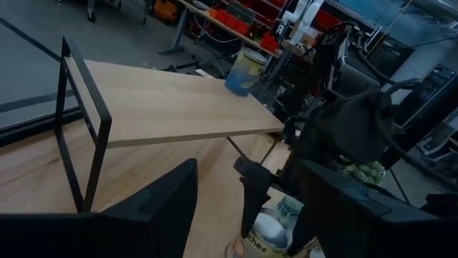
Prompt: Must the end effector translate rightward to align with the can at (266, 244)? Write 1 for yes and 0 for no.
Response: 1

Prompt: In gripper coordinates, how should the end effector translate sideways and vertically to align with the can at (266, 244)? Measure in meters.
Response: right by 0.044 m, down by 0.225 m

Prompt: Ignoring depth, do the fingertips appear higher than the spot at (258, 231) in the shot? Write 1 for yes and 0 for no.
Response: 1

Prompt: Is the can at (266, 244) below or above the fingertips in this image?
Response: below

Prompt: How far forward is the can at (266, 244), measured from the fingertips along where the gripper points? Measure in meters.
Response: 0.174 m

